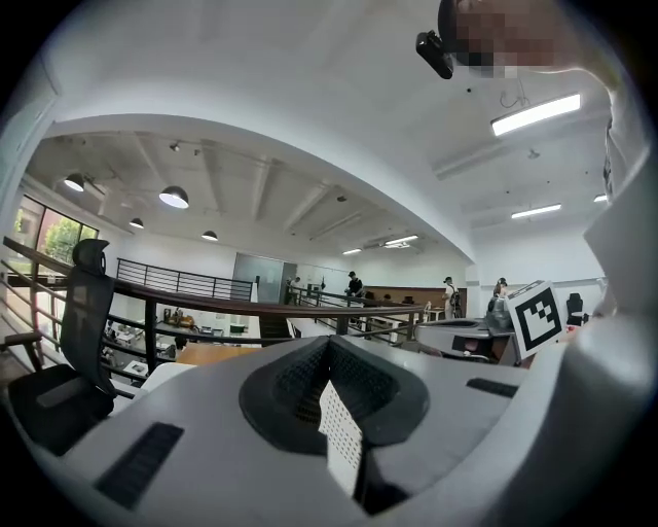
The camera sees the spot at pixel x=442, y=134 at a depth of 176 centimetres.
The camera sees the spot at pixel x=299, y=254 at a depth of 656 centimetres.
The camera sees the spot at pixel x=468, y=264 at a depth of 372 centimetres.
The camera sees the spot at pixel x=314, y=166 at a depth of 123 centimetres.
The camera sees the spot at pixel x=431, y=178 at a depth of 241 centimetres.
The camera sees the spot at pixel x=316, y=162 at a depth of 118 centimetres.
